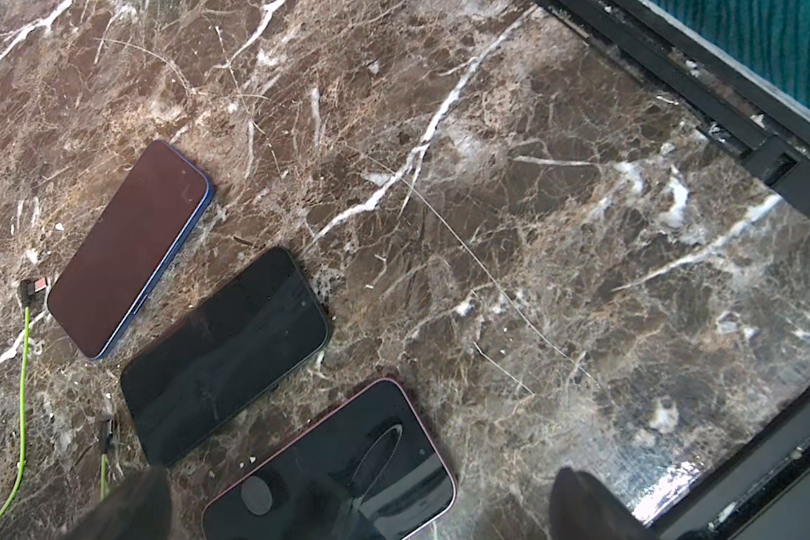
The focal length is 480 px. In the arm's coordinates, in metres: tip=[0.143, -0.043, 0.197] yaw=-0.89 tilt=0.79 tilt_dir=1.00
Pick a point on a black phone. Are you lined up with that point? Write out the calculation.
Black phone: at (234, 346)
Going straight down, the gripper lands at: (460, 406)
Gap right in the picture ≈ -0.140 m
Gap up in the picture ≈ 0.030 m
Picture right, in the arm's axes = (cos(yaw), sin(yaw)) = (cos(-0.89), sin(-0.89)) = (0.629, -0.777)
Picture up, in the arm's axes = (-sin(yaw), cos(yaw)) = (0.777, 0.629)
Move = gap right × picture right + gap up × picture up = -0.140 × (0.629, -0.777) + 0.030 × (0.777, 0.629) = (-0.065, 0.128) m
New position = tip + move = (0.143, -0.043) + (-0.065, 0.128) = (0.078, 0.085) m
Distance to move = √((-0.065)² + 0.128²) = 0.144 m
Lined up (within 0.02 m)? 0.144 ≥ 0.02, so no
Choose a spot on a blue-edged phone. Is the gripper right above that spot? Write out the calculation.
Blue-edged phone: at (162, 198)
Going straight down, the gripper lands at: (460, 406)
Gap right in the picture ≈ -0.205 m
Gap up in the picture ≈ 0.128 m
Picture right, in the arm's axes = (cos(yaw), sin(yaw)) = (cos(-0.89), sin(-0.89)) = (0.629, -0.777)
Picture up, in the arm's axes = (-sin(yaw), cos(yaw)) = (0.777, 0.629)
Move = gap right × picture right + gap up × picture up = -0.205 × (0.629, -0.777) + 0.128 × (0.777, 0.629) = (-0.029, 0.240) m
New position = tip + move = (0.143, -0.043) + (-0.029, 0.240) = (0.114, 0.197) m
Distance to move = √((-0.029)² + 0.240²) = 0.242 m
Lined up (within 0.02 m)? 0.242 ≥ 0.02, so no
